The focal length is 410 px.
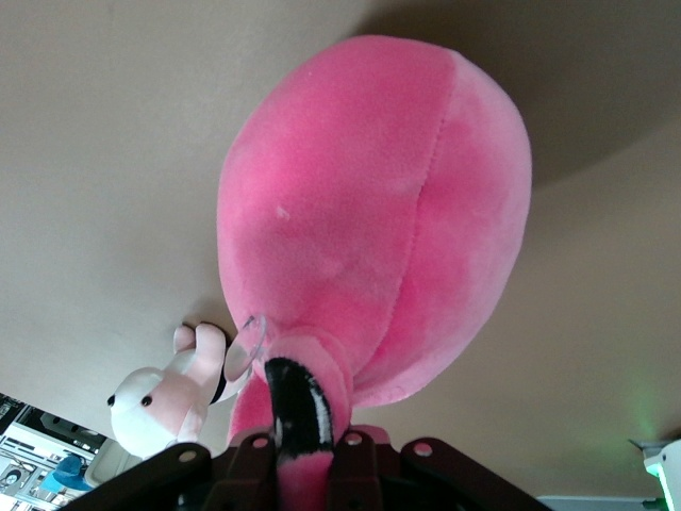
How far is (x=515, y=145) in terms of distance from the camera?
0.145 m

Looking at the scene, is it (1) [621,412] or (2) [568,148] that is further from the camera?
(1) [621,412]

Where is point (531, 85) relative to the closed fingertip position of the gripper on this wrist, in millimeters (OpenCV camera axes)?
(115, -155, 62)

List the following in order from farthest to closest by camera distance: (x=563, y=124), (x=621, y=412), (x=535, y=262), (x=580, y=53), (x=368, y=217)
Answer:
(x=621, y=412) > (x=535, y=262) > (x=563, y=124) > (x=580, y=53) > (x=368, y=217)

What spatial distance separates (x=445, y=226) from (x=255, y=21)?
0.616 feet

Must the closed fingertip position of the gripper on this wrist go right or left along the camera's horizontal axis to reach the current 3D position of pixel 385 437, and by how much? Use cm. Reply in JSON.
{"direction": "right", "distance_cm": 2.5}

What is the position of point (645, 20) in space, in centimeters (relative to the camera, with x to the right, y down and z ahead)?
(14.2, -11.1, 19.2)

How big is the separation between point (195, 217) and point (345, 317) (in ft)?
1.024

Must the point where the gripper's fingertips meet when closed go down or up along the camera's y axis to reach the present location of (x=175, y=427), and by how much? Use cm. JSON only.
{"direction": "down", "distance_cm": 14.0}

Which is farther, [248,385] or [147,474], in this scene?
[248,385]

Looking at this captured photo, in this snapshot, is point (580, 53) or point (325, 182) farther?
point (580, 53)

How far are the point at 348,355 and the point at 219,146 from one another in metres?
0.249

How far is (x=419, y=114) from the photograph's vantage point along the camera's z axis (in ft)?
0.413

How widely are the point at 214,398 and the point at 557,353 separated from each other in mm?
416

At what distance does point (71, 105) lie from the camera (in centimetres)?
32.9

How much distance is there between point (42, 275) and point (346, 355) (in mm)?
648

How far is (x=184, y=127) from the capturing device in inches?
12.39

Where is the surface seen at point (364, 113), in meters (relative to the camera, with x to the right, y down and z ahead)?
(0.007, -0.045, 0.128)

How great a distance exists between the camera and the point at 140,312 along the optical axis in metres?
0.597

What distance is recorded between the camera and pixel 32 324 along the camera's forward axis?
2.549 feet

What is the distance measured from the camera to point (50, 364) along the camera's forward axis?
97.2 cm

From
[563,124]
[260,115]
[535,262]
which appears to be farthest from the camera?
[535,262]

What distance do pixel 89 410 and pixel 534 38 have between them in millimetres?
1501

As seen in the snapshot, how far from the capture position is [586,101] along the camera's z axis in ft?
0.735

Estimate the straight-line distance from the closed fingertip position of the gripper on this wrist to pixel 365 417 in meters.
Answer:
0.543

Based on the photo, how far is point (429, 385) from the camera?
52.7 centimetres

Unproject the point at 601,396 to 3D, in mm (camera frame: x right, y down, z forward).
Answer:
(278, 150, 438)
